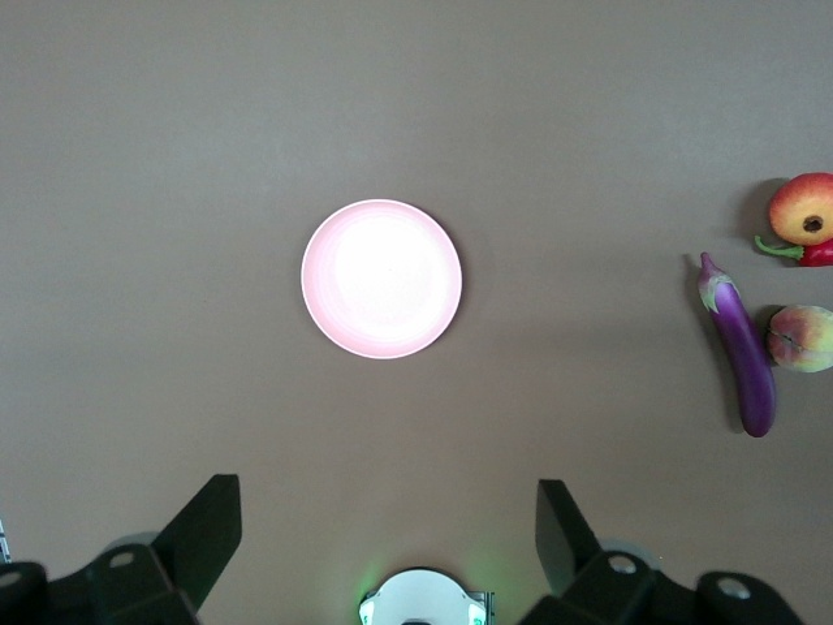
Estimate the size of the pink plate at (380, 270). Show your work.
Actual size ~ 19.7 cm
Edges: (324, 222), (437, 335)
Apparent size = sqrt((437 - 324)**2 + (335 - 222)**2) = 160 px
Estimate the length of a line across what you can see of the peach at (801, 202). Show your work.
Actual size ~ 7.4 cm
Edges: (801, 175), (801, 244)
Apparent size = 244 - 175 = 69 px
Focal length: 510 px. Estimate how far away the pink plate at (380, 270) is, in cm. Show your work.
Depth = focal length * actual size / apparent size = 510 * 19.7 / 160 = 62.8 cm
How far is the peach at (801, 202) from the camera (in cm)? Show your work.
Depth = focal length * actual size / apparent size = 510 * 7.4 / 69 = 54.7 cm
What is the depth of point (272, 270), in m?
0.650
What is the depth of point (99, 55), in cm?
60.1
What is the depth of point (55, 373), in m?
0.705
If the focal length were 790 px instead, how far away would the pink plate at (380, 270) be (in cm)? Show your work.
Depth = focal length * actual size / apparent size = 790 * 19.7 / 160 = 97.3 cm
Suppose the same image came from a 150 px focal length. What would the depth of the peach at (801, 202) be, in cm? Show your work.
Depth = focal length * actual size / apparent size = 150 * 7.4 / 69 = 16.1 cm
